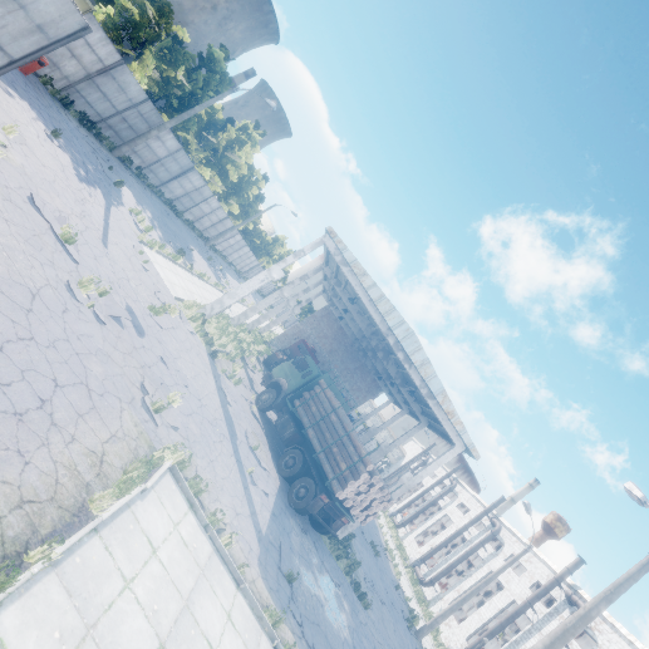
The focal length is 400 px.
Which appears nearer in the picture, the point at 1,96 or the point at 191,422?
the point at 191,422

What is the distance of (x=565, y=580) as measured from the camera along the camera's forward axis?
3209cm

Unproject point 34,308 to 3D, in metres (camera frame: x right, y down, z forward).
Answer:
(-5.66, -0.35, 8.28)

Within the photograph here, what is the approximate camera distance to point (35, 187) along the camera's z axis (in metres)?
11.7

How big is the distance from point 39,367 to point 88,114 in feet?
70.3

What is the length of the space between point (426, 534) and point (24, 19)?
5829cm

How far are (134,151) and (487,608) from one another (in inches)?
1788

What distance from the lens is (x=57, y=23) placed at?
918 cm

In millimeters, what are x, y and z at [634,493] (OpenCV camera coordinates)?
(9462, 5136, 11940)

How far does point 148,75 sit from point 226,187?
785 inches

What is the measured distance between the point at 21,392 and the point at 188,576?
4.40m

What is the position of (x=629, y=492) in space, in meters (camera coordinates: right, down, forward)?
(9.49, 5.19, 12.18)

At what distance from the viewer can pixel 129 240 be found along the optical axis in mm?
17486

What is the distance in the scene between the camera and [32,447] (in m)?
6.24

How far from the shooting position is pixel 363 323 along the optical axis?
28228mm

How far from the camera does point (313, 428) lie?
18.5 meters

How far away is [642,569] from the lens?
32.6 feet

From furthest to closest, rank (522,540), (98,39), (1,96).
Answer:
1. (522,540)
2. (98,39)
3. (1,96)

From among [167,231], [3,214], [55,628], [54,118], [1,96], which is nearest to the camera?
[55,628]

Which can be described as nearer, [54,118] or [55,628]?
[55,628]

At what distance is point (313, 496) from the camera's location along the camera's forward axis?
1630cm

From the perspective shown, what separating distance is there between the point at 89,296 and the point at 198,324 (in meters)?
8.34

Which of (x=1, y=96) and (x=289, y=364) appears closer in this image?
(x=1, y=96)
